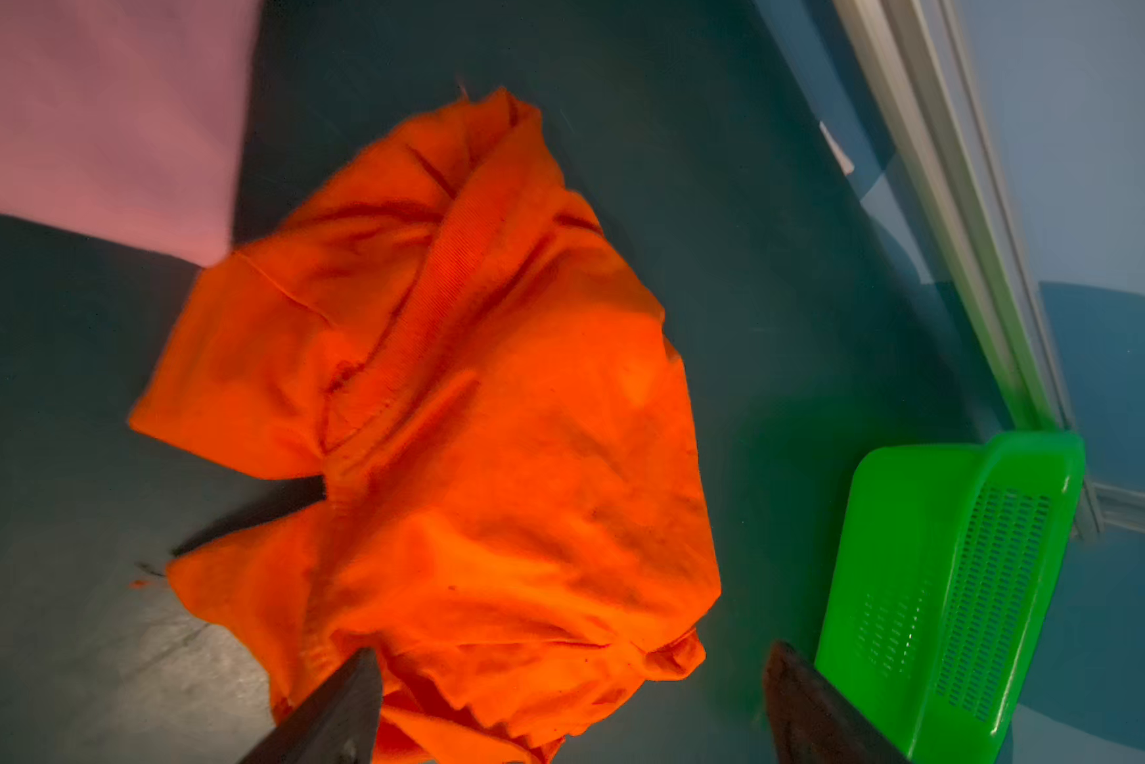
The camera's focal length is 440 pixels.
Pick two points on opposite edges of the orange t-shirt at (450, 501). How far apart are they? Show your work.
Actual size ≈ 27.7 cm
Edges: (280, 229), (590, 724)
Size in the image = √((590 - 280)² + (724 - 229)²) = 584 px
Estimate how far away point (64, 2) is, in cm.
10.8
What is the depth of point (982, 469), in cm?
31.9
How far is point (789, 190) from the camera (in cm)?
30.6
